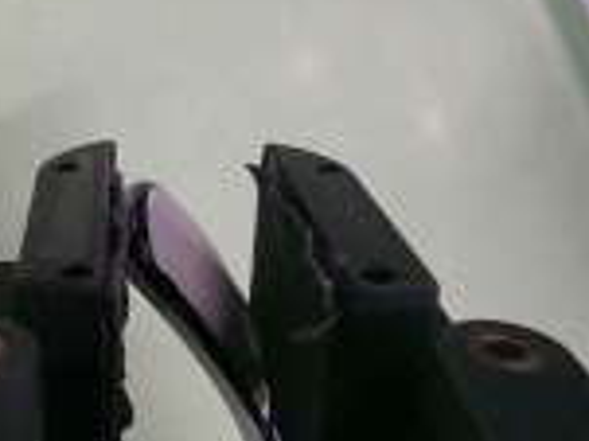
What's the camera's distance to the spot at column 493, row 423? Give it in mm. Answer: ~68 millimetres
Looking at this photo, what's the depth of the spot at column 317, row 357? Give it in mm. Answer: ~83 millimetres
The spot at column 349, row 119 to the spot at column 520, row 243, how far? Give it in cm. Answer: ~7.8 centimetres
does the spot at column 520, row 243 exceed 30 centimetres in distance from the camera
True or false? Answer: False
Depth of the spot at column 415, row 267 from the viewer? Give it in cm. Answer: ~8.2 centimetres
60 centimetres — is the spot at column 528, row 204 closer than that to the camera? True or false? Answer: True
